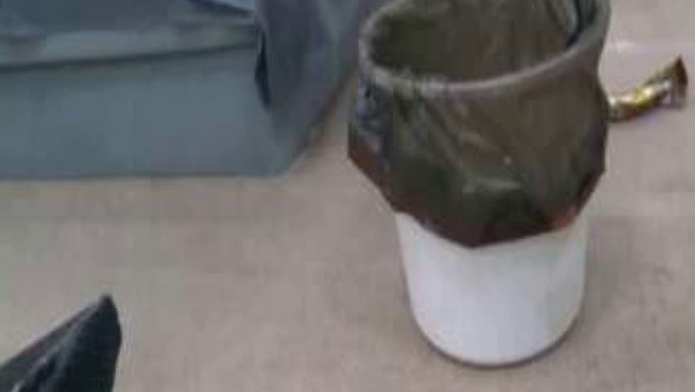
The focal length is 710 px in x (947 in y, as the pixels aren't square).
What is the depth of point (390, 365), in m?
0.76
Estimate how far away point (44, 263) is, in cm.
102.7
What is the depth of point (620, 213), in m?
0.88
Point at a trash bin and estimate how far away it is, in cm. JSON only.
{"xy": [481, 112], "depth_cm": 59.4}
